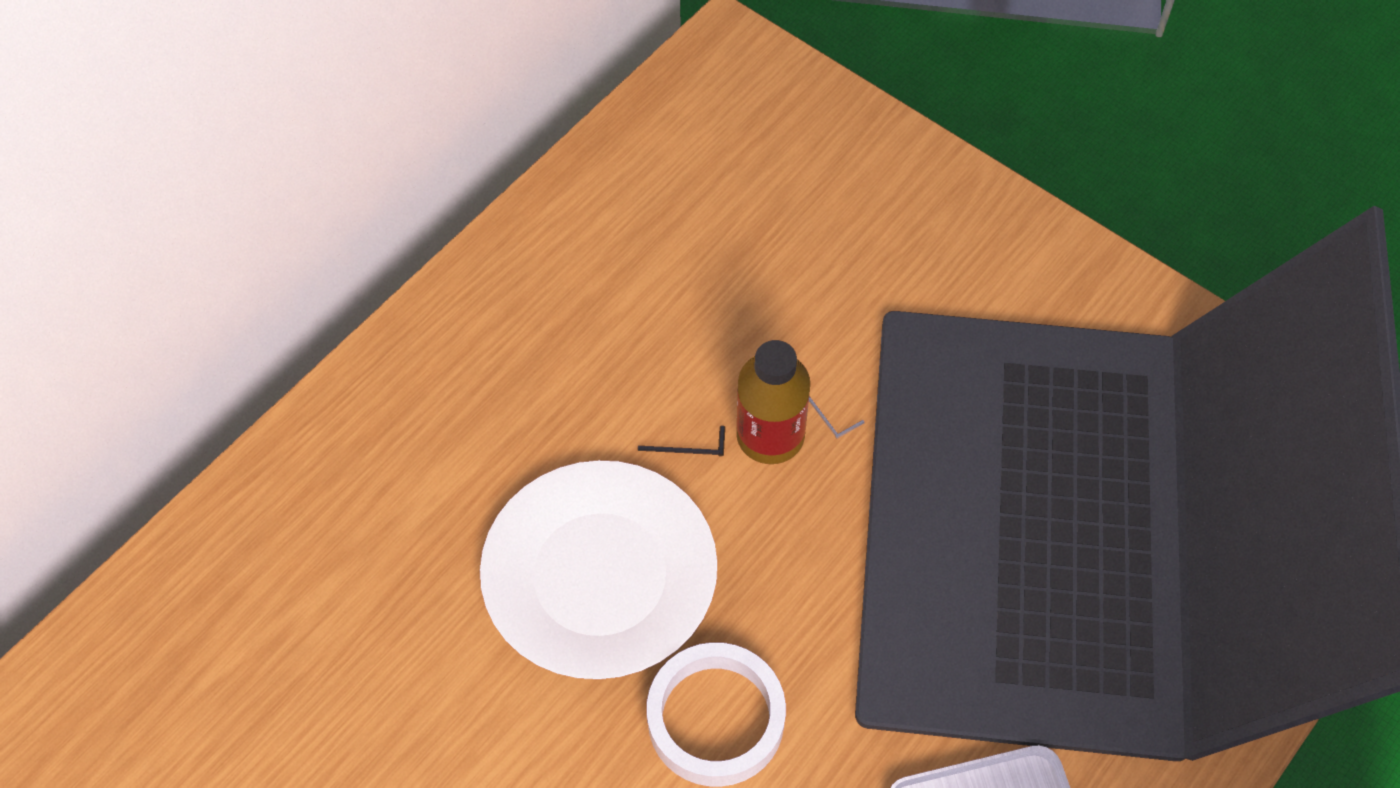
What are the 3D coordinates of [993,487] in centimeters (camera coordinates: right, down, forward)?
(22.0, 7.0, 128.3)

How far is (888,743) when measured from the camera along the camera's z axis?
47.17 inches

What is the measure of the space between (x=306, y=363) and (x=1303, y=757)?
132.4 centimetres

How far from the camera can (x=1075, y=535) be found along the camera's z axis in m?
1.26

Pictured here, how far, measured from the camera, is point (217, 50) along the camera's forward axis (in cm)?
113.3

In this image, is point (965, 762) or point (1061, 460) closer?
point (965, 762)

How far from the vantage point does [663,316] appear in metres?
1.37

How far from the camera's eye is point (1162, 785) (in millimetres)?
1183

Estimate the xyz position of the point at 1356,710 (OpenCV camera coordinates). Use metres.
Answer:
(0.810, 0.391, 2.107)

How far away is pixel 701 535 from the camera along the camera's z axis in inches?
49.60

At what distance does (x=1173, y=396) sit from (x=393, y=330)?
61.5 cm

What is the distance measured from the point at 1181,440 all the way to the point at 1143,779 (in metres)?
0.26

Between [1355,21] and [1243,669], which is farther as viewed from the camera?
[1355,21]

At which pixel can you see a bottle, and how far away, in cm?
[772, 404], 123.3 cm

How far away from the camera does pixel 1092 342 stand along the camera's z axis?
1.34 metres

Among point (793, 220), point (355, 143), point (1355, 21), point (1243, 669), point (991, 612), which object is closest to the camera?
point (1243, 669)

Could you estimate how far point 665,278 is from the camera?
4.560ft

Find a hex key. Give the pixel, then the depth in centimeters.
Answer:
(828, 423), 132.0 centimeters

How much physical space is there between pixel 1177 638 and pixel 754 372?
35.8 cm
